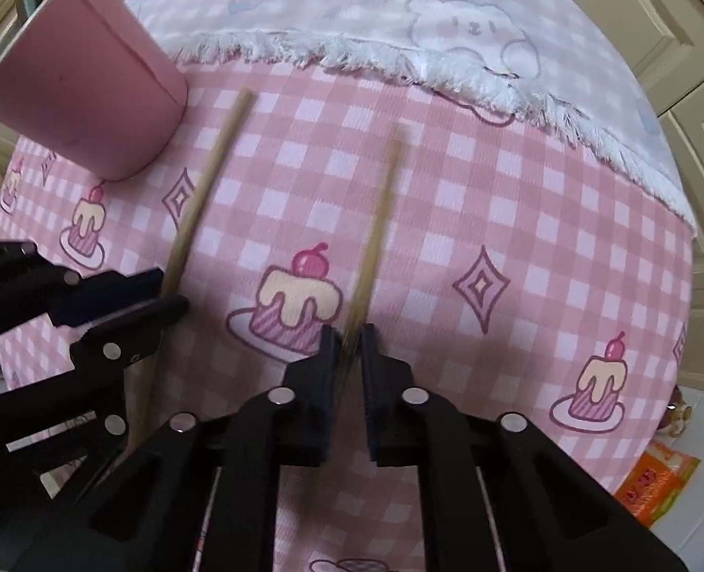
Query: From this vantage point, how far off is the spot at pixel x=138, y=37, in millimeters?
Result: 86
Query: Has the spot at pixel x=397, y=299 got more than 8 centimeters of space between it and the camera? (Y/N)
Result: Y
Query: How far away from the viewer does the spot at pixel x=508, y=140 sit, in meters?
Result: 0.126
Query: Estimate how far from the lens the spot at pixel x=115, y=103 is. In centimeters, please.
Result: 9.4
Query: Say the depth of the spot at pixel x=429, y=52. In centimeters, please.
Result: 12.5
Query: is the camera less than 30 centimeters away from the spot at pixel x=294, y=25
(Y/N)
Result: Y
